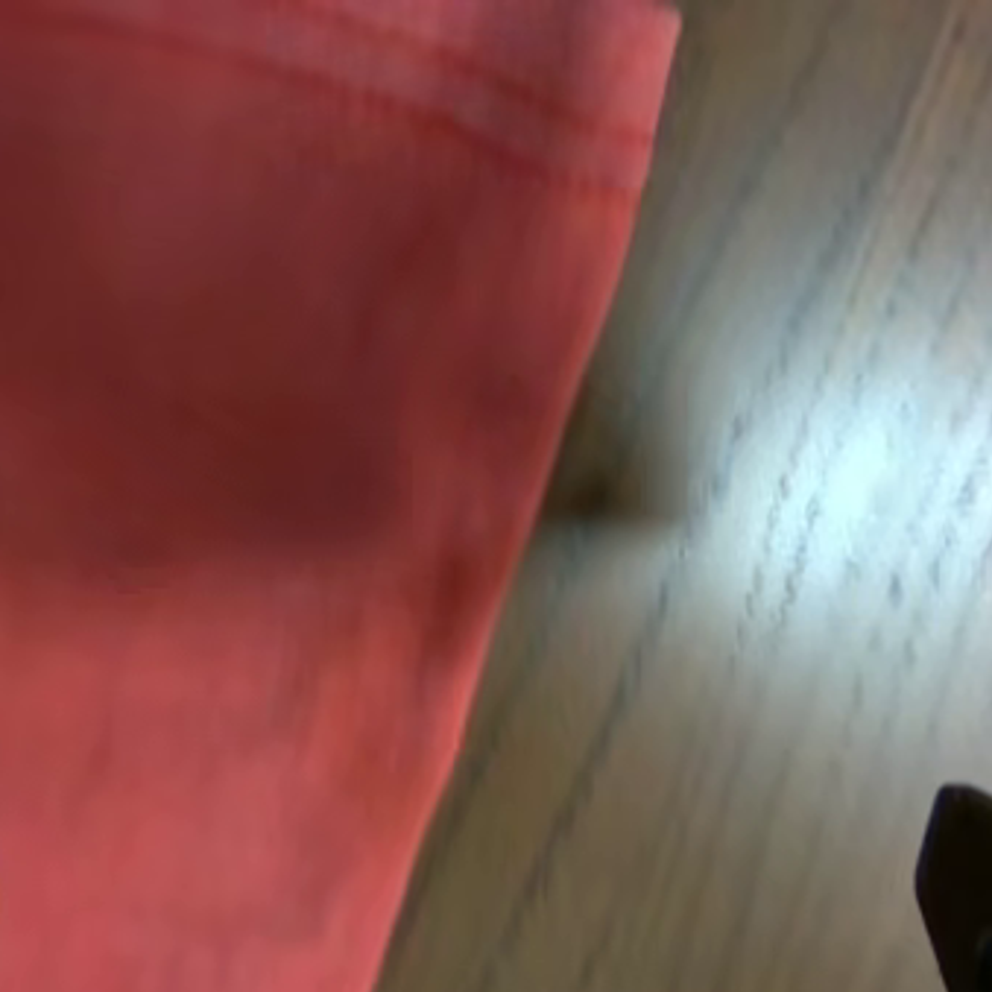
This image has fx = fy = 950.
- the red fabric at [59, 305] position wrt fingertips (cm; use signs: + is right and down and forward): [-5, -5, +4]
